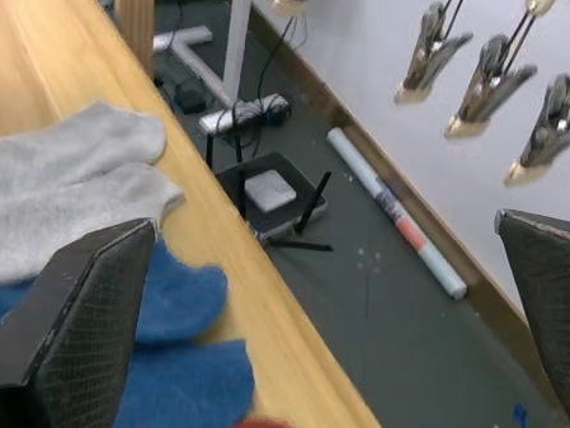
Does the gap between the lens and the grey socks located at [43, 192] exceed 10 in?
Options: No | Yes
Yes
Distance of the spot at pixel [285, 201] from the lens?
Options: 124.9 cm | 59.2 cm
124.9 cm
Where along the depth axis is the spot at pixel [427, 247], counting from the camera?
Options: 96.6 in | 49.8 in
49.8 in
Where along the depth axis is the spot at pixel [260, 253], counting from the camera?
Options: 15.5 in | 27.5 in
15.5 in
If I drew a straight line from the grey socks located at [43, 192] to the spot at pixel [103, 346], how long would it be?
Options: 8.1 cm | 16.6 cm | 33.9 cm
33.9 cm
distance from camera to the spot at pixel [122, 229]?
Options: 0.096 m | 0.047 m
0.096 m
